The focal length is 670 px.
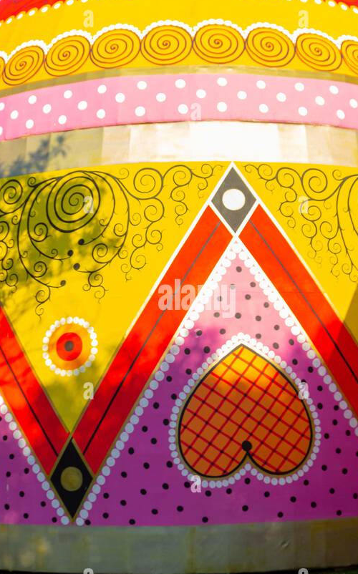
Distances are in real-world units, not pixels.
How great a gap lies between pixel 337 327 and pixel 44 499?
120 inches

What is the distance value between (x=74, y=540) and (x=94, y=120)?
12.8 feet

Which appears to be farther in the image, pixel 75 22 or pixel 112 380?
pixel 75 22

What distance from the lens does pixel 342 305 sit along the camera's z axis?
6.20 meters

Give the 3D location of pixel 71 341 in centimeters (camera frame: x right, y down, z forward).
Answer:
(-98, 49, 612)

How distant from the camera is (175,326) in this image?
237 inches

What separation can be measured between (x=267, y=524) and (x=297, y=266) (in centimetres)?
233

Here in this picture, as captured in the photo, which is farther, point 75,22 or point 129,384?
point 75,22

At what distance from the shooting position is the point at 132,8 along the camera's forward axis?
7052 mm

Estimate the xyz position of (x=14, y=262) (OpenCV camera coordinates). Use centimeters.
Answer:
(-156, -23, 648)

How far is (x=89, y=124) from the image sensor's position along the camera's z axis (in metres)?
6.63

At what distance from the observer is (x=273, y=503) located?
18.8 ft

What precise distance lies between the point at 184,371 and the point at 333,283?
162cm

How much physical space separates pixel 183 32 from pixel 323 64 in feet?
4.70

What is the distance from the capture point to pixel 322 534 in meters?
5.76

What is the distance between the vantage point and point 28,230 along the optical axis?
650 centimetres

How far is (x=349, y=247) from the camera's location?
20.8ft

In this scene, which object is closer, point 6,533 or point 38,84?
point 6,533

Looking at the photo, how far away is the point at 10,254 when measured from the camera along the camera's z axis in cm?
651

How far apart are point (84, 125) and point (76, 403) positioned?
2.67m

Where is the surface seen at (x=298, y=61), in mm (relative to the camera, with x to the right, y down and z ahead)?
(1183, -2230, 6808)
